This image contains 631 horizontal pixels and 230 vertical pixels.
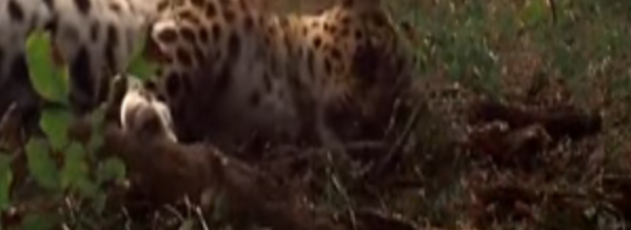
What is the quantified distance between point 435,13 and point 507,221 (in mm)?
1302

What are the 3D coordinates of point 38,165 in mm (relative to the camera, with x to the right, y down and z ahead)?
(-283, 51, 2303)

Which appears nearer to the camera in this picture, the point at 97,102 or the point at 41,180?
the point at 41,180

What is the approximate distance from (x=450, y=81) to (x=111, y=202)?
1.15 meters

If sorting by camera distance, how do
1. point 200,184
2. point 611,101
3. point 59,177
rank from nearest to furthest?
1. point 59,177
2. point 200,184
3. point 611,101

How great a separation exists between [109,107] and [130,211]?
607mm

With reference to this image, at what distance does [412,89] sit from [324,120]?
18 cm

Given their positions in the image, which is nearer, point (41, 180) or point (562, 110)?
point (41, 180)

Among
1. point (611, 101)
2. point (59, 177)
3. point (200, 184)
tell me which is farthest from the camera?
point (611, 101)

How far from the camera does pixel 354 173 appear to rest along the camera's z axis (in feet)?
11.7

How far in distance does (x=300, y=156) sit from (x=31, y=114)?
48 centimetres

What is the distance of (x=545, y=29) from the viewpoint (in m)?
4.18

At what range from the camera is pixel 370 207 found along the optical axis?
10.9ft

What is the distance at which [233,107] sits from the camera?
4170 millimetres

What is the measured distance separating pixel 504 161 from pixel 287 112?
70 centimetres

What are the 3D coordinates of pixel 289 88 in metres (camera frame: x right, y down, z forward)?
(-0.05, -0.05, 4.26)

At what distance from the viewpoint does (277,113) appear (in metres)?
4.19

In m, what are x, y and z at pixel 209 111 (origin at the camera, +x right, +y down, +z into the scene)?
(-0.20, -0.01, 4.14)

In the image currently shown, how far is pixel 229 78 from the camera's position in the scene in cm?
422

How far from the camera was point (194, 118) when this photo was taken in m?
4.07

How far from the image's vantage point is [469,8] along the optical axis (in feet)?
14.5

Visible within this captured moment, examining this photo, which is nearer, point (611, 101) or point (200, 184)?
point (200, 184)

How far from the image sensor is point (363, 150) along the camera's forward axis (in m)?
3.79
